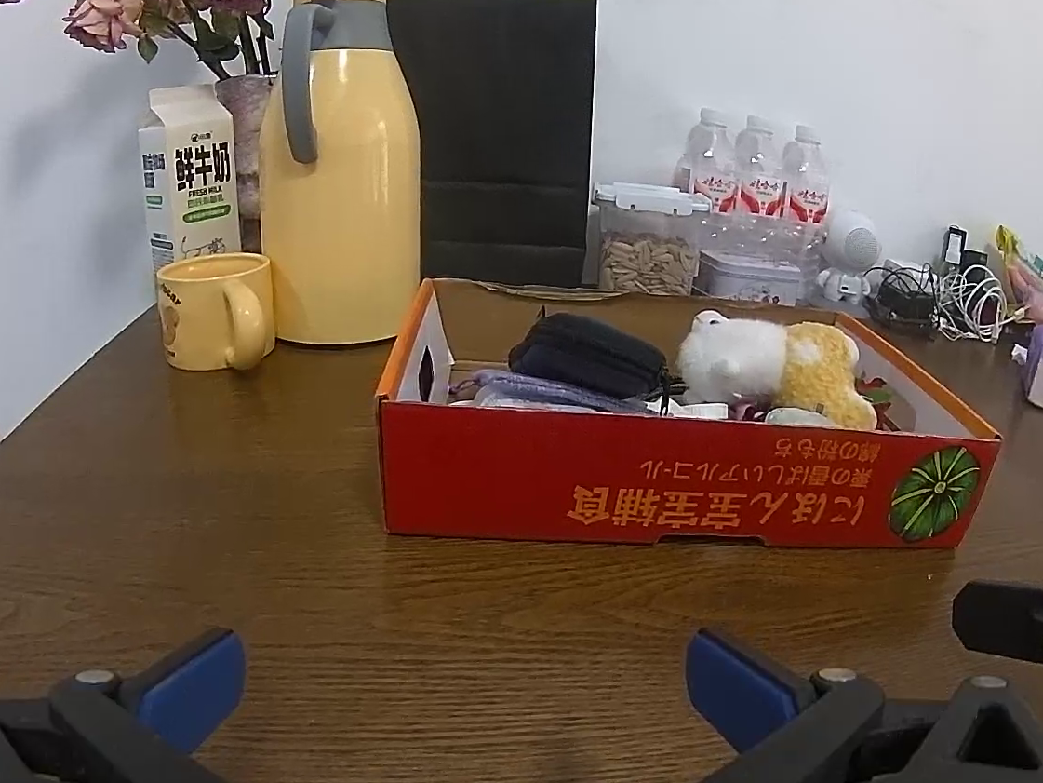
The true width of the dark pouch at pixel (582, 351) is 35 millimeters.
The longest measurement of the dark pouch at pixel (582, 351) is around 75 millimeters.
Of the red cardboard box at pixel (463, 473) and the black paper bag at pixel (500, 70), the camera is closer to the red cardboard box.
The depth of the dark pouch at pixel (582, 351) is 340 millimeters.
